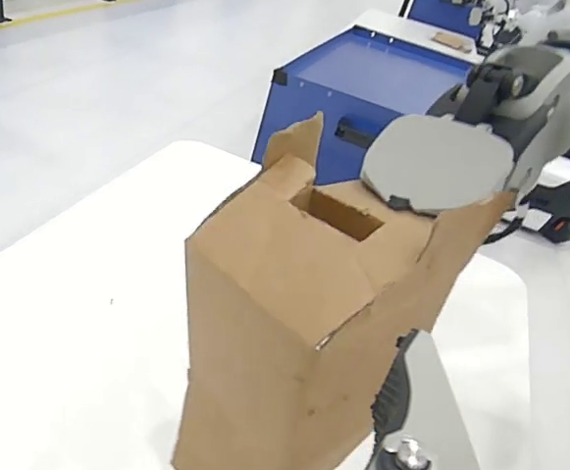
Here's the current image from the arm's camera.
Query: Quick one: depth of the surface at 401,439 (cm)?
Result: roughly 9.2 cm
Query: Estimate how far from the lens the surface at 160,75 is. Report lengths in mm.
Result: roughly 3186 mm
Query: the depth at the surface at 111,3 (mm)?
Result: roughly 4367 mm
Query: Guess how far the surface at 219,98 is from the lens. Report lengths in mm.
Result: roughly 3093 mm
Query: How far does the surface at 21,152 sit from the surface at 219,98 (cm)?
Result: roughly 141.6 cm
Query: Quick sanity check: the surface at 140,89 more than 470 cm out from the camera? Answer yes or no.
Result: no
